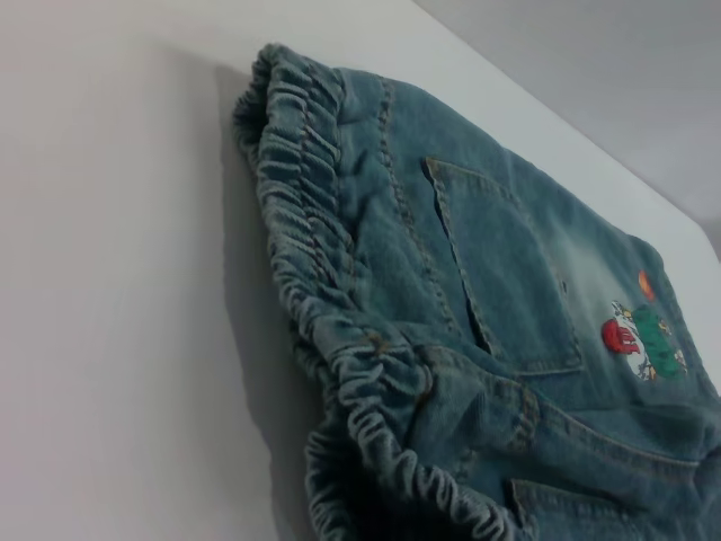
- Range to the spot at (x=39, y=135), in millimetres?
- 218 mm
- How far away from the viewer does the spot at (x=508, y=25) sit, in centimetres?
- 52.5 cm
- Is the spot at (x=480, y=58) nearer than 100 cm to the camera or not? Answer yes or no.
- yes
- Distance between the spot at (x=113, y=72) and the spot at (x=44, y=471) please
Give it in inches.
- 5.7 in
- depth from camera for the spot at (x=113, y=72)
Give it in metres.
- 0.252 m
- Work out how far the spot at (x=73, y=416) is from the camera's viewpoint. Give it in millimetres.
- 188 mm
